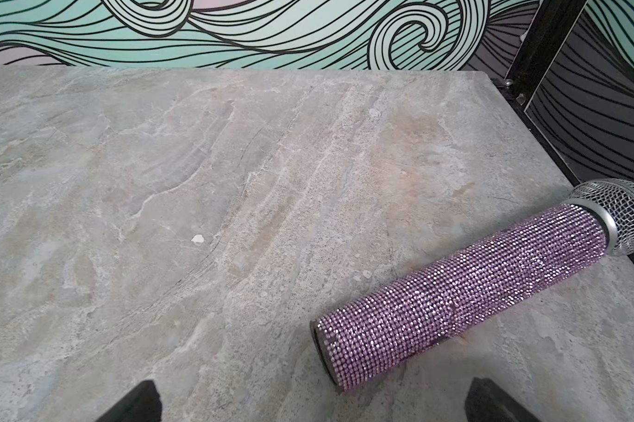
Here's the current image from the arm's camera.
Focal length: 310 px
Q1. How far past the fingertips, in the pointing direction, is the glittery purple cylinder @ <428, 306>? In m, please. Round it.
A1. 0.06 m

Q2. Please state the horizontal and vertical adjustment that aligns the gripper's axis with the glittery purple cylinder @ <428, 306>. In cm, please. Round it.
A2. 6 cm right / 2 cm down

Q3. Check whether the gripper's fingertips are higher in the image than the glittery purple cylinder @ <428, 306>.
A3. no

